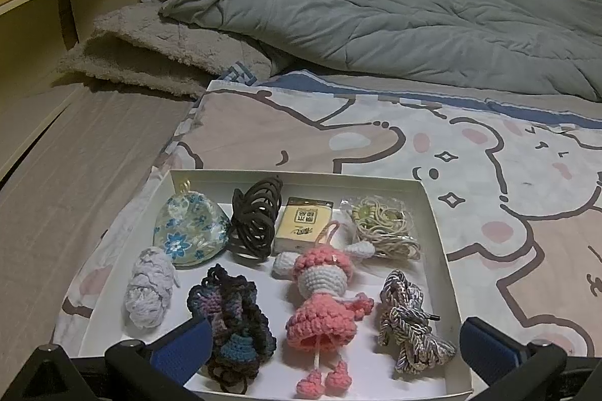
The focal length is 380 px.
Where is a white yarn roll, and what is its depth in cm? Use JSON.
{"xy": [147, 293], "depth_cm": 30.8}
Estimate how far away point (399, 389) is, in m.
0.304
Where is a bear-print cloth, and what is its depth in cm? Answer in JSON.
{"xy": [514, 166], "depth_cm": 55.5}
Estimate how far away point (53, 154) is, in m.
0.526
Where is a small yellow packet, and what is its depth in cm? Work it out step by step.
Location: (304, 226)
Opposite edges: (280, 222), (327, 228)
Size in pixels = √((327 − 280)² + (228 − 222)²) = 47 px
True size ≈ 5.1 cm
Depth = focal length × true size / size in pixels = 380 × 5.1 / 47 = 41.2 cm
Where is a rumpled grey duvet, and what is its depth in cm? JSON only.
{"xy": [439, 15], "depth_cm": 84.8}
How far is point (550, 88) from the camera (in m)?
0.801
